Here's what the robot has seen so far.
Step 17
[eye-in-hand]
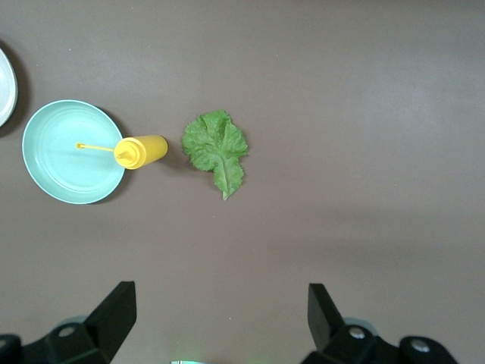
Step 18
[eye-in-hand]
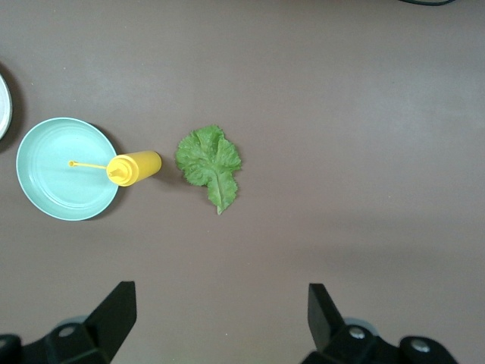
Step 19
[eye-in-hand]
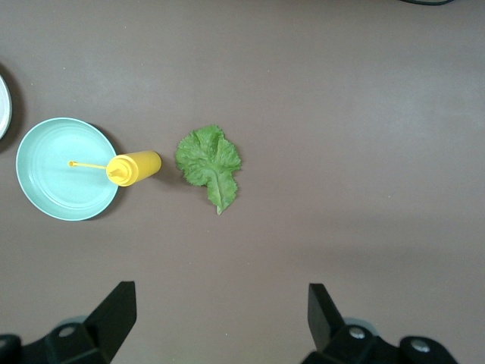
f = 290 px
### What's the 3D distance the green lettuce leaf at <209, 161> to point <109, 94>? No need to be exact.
about 9 inches

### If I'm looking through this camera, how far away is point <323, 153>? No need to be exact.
about 22 inches

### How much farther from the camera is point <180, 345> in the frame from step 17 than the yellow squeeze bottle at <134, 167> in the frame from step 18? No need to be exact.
9 inches

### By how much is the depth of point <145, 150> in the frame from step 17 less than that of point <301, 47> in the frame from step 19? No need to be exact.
4 inches

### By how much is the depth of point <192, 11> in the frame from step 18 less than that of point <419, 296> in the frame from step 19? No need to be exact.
3 inches

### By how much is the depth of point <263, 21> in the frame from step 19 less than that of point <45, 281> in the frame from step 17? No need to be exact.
4 inches

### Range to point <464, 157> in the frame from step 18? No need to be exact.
about 22 inches

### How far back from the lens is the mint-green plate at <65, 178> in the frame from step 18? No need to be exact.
about 23 inches

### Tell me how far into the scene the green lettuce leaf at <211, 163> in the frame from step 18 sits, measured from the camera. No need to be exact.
about 22 inches

